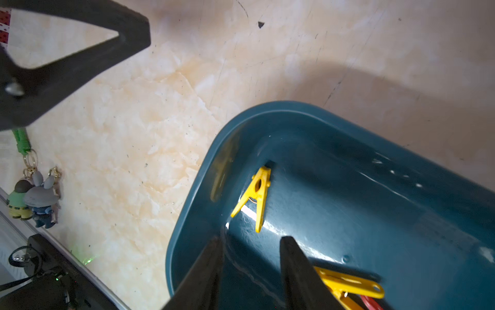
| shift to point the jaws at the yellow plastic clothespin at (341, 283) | right: 7.3cm, then down: 6.0cm |
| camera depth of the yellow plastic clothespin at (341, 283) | 13.7cm |
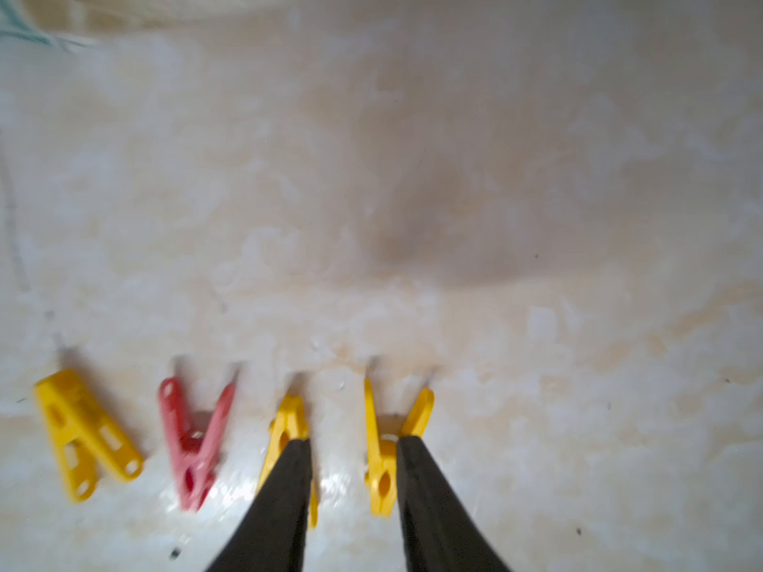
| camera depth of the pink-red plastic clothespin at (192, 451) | 14.1cm |
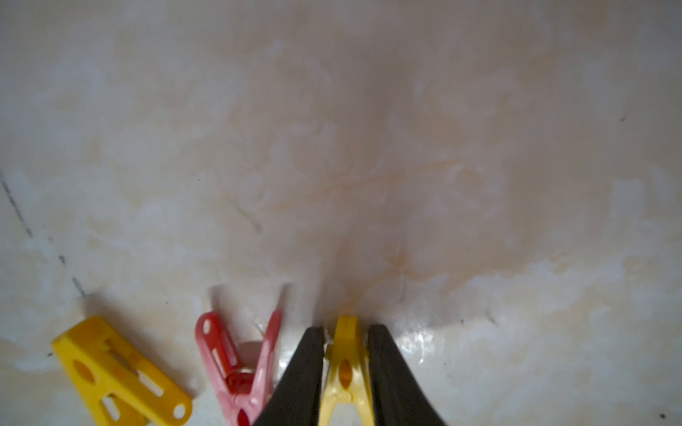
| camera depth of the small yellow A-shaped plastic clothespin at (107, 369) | 9.1cm |
